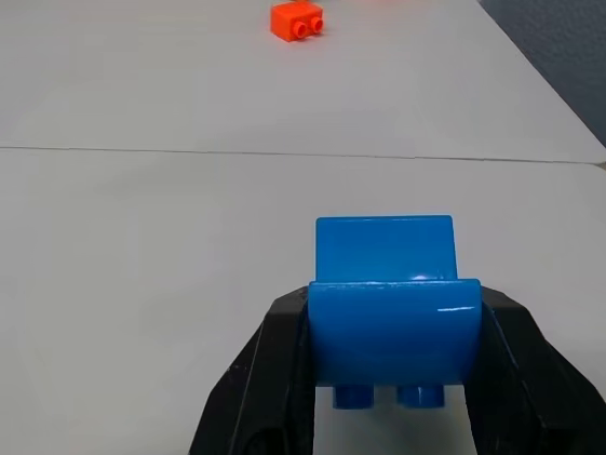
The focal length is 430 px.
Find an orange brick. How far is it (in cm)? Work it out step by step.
Location: (296, 21)
Edges: (270, 21), (323, 21)
Size in pixels = 323 − 270 = 53 px
Physical size ≈ 4.1 cm
Depth = focal length × physical size ÷ size in pixels = 430 × 4.1 ÷ 53 = 33.3 cm
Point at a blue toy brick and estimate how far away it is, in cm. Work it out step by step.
Location: (394, 313)
Edges: (309, 313), (481, 311)
Size in pixels = √((481 − 309)² + (313 − 311)²) = 172 px
Physical size ≈ 3.1 cm
Depth = focal length × physical size ÷ size in pixels = 430 × 3.1 ÷ 172 = 7.8 cm
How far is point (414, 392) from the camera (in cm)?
8.5
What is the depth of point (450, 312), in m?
0.076
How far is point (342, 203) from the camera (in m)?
0.194
